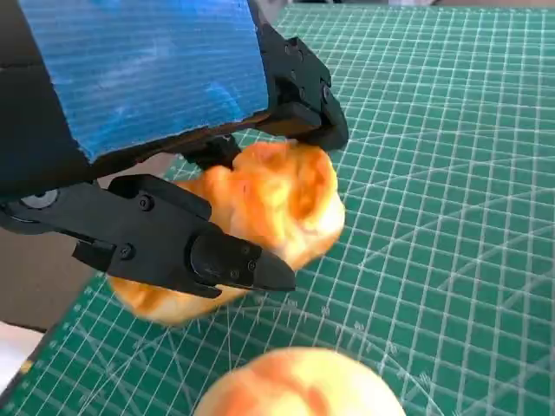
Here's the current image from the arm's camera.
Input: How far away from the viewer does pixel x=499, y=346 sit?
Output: I'd estimate 13.3cm.
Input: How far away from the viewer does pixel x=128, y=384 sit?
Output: I'd estimate 15.0cm.
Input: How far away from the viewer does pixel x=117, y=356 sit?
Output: I'd estimate 15.7cm.
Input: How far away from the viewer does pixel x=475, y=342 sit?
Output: I'd estimate 13.6cm.
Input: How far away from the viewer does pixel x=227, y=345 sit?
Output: I'd estimate 15.2cm.
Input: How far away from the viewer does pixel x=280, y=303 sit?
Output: I'd estimate 15.8cm.
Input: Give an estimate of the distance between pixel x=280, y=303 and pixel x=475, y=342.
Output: Approximately 8.2cm.
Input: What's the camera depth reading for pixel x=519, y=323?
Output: Somewhere near 13.7cm.
